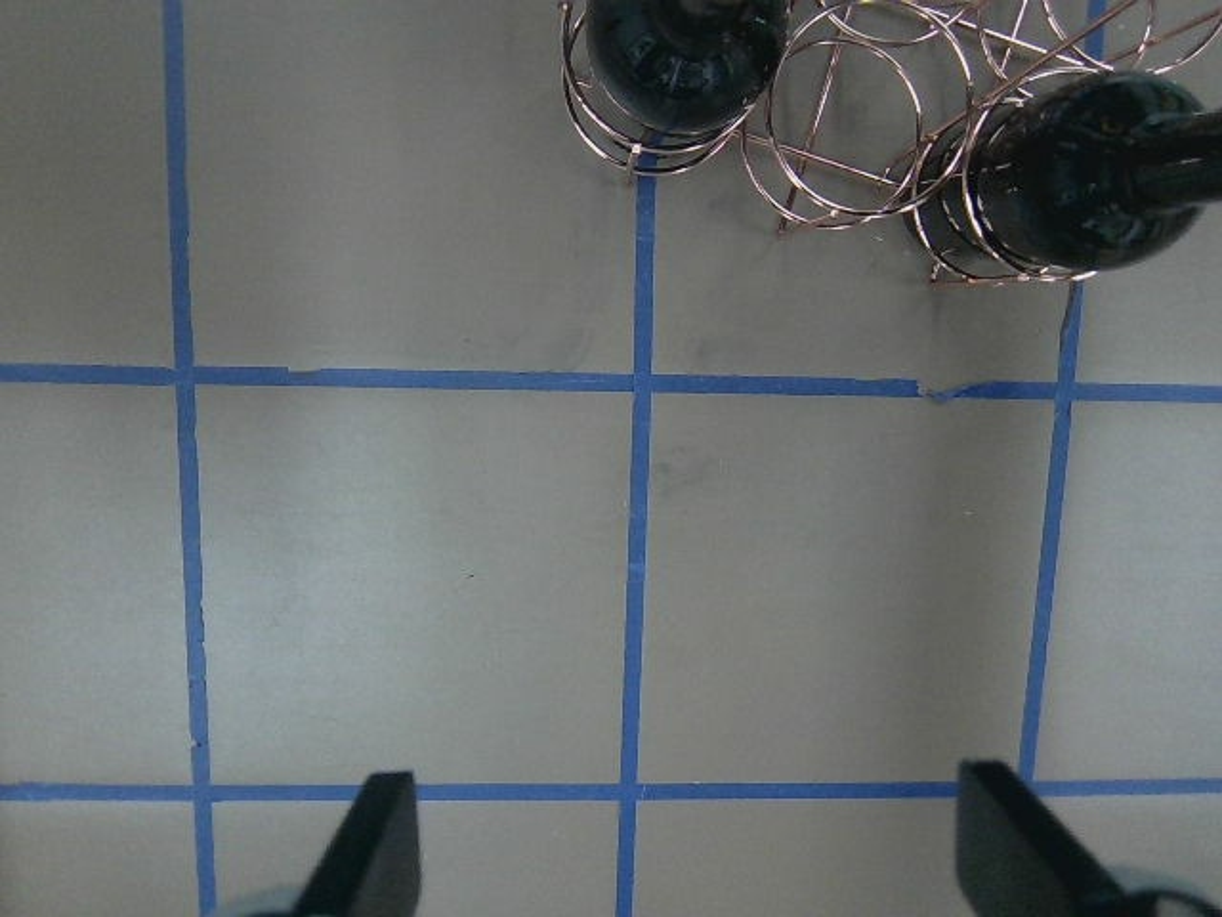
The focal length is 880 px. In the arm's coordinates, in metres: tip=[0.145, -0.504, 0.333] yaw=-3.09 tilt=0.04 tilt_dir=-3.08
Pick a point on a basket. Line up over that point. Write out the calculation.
Basket: pixel (858, 115)
Going straight down, the gripper lands at: (615, 509)
Offset right in the image ≈ 0.132 m
Offset up in the image ≈ 0.207 m
Image right, in the arm's axes = (cos(yaw), sin(yaw)) = (cos(-3.09), sin(-3.09)) = (-0.999, -0.052)
Image up, in the arm's axes = (-sin(yaw), cos(yaw)) = (0.052, -0.999)
Move = offset right × image right + offset up × image up = 0.132 × (-0.999, -0.052) + 0.207 × (0.052, -0.999) = (-0.121, -0.214) m
Target = tip + move = (0.145, -0.504) + (-0.121, -0.214) = (0.024, -0.718) m
Length of the move = √((-0.121)² + (-0.214)²) = 0.246 m
Lined up already (within 0.02 m)? 0.246 ≥ 0.02, so no
